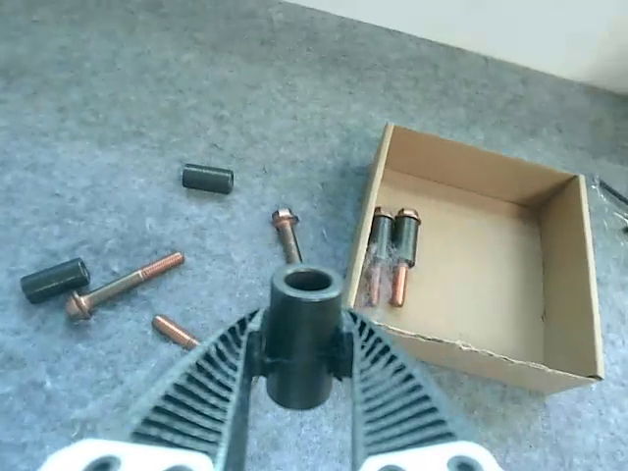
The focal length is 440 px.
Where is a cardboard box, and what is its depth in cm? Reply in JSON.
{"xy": [500, 306], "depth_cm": 32.1}
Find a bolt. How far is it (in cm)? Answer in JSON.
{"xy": [79, 306], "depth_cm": 26.4}
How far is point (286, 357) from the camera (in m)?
0.116
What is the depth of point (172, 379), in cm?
9.3
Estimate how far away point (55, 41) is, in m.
0.384
